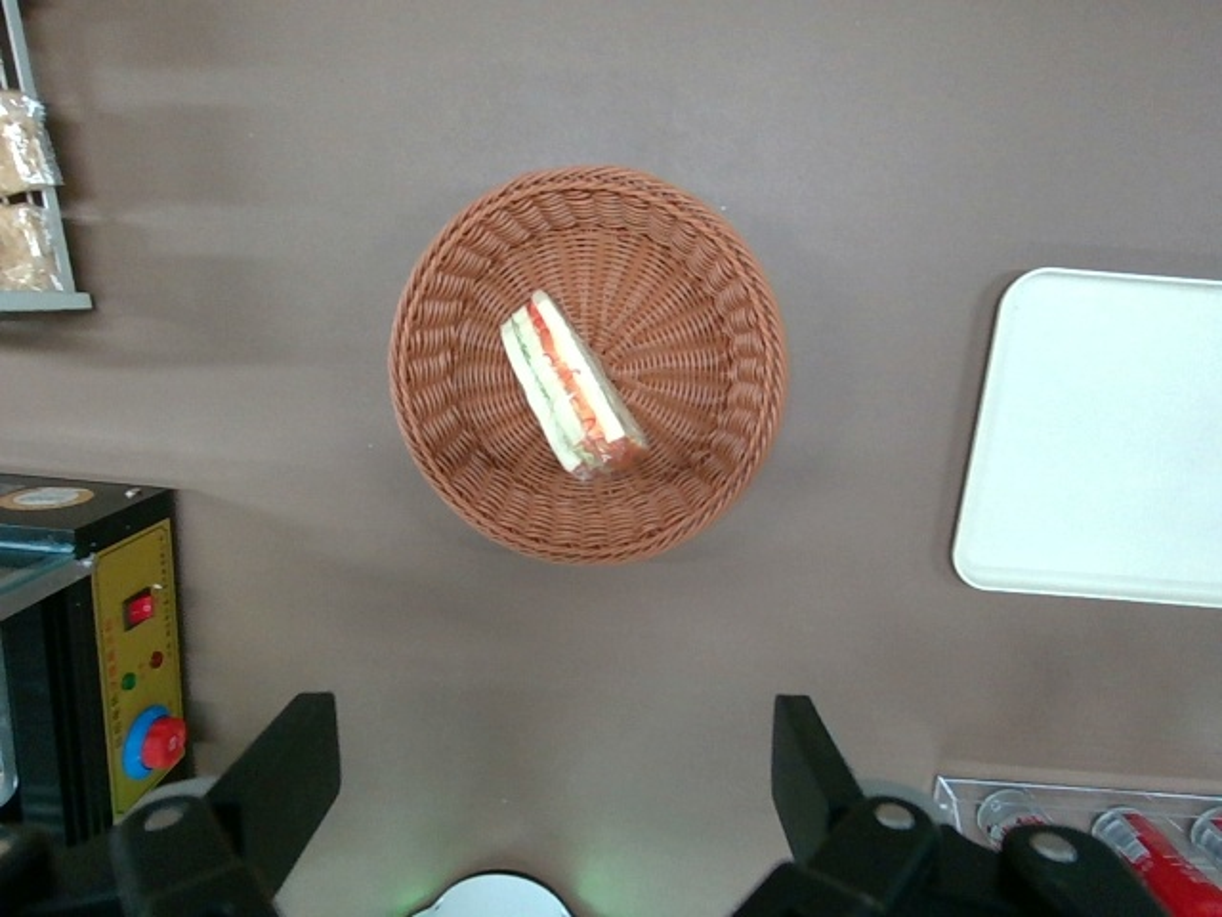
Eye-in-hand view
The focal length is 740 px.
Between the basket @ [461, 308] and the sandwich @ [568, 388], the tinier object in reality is the sandwich.
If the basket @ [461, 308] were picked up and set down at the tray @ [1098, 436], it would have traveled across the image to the right.
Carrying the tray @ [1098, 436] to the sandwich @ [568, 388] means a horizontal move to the left in the frame.
